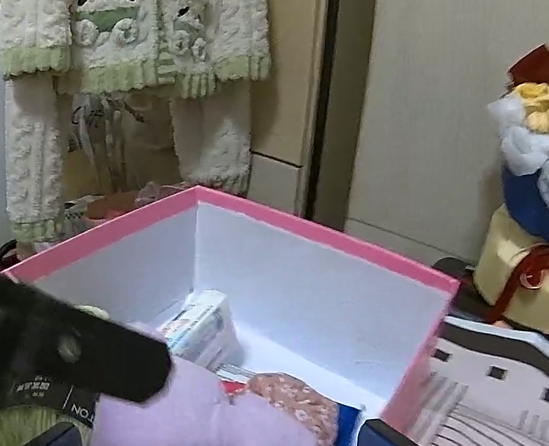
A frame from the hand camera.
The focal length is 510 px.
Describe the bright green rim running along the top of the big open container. The rim along the top of the container is pink, not green.
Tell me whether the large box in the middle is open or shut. Open at the top
What's the camera's distance to the spot at pixel 427,68? Reply in plain English. Depth: 875 millimetres.
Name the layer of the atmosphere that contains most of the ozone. The stratosphere
Quick one: depth of the box @ 312,235? Reply in plain English. I'd say 343 millimetres.
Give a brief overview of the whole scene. An open white box with a coloured edge holds several items, including something soft and lilac and a small white carton. Fluffy white and green fabric hangs behind it, with pale panels further back and a striped, patterned cloth to the right. A dark, blurry shape, probably part of the gripper, juts in from the left.
